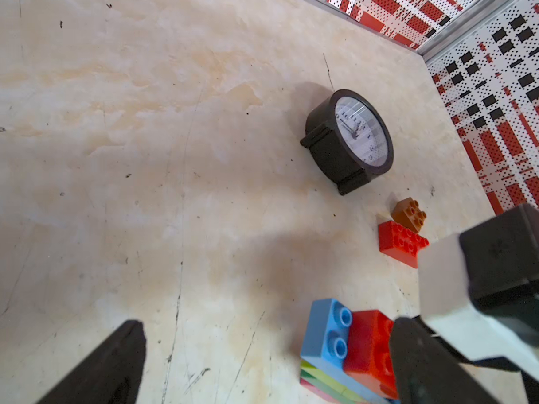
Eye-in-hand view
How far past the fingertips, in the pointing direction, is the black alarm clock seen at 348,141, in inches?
10.0 inches.

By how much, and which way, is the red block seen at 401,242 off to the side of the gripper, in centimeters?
Right 15.1 centimeters.

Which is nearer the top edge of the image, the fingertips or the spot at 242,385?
The fingertips.

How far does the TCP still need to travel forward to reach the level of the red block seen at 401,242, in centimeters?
19.8 centimeters.

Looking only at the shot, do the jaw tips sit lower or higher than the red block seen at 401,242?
Lower.

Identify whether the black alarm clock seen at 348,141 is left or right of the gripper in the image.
Right.

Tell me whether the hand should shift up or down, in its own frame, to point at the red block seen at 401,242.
Down.

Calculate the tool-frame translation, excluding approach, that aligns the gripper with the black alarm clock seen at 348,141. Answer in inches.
Right 3.7 inches, down 1.7 inches.

